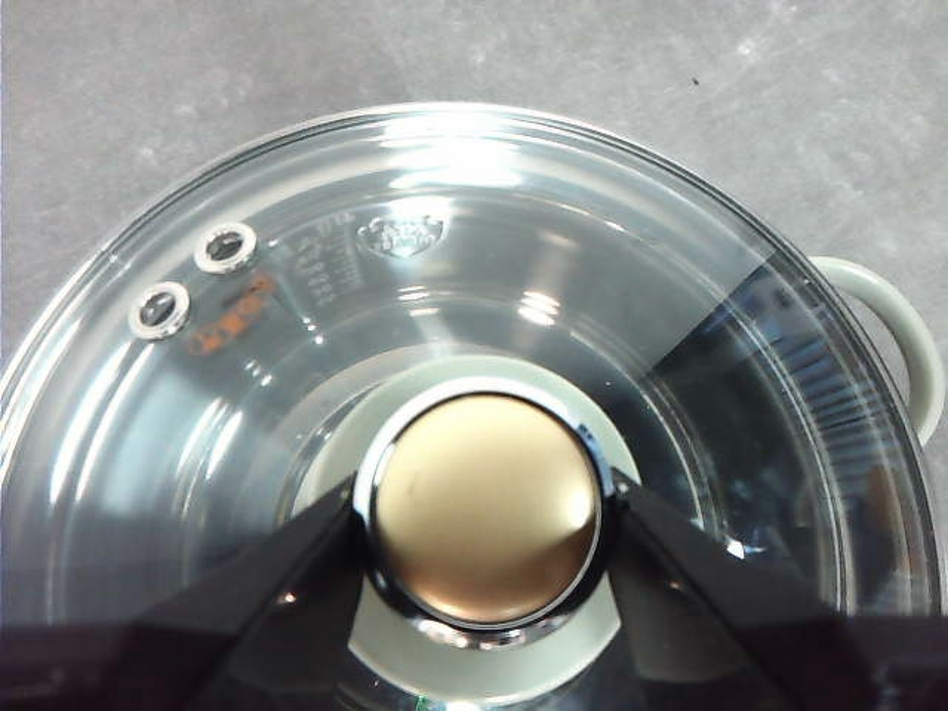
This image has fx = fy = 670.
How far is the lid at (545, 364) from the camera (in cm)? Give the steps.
True span ≈ 21.3 cm
Edges: (11, 366), (878, 363)
Span in pixels = √((878 − 11)² + (366 − 363)²) = 867 px
Depth = focal length × true span ÷ span in pixels = 670 × 21.3 ÷ 867 = 16.5 cm
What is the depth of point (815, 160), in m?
0.38
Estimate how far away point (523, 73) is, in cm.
37.6
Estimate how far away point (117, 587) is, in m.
0.16
